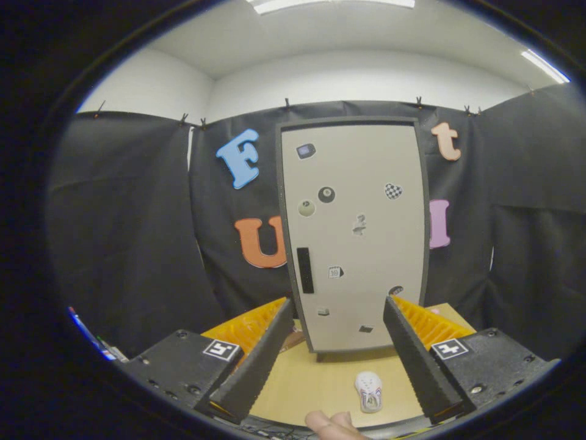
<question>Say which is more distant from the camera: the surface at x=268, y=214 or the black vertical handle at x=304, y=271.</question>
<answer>The surface at x=268, y=214, it's more distant.</answer>
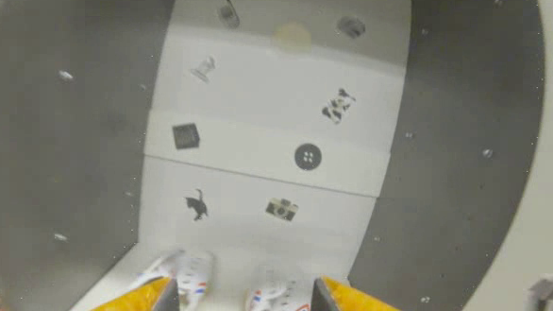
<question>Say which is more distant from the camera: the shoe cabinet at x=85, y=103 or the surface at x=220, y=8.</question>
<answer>The surface at x=220, y=8, it's more distant.</answer>
